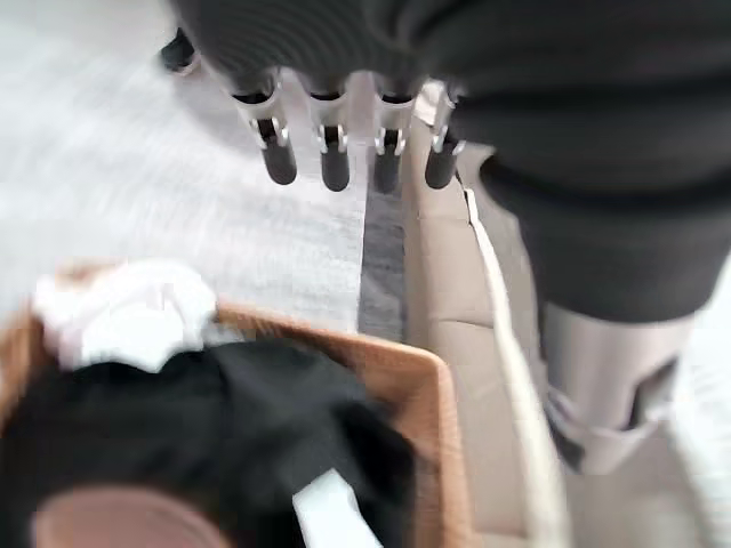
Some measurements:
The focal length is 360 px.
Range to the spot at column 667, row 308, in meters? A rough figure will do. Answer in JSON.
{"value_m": 0.08}
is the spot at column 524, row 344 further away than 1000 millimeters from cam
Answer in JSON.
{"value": false}
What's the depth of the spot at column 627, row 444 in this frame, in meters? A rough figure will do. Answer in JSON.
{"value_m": 0.12}
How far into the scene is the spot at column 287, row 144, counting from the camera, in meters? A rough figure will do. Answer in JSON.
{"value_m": 0.15}
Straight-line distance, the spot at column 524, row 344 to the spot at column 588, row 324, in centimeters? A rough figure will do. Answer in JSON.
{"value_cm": 43}
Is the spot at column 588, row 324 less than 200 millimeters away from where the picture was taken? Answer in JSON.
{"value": true}
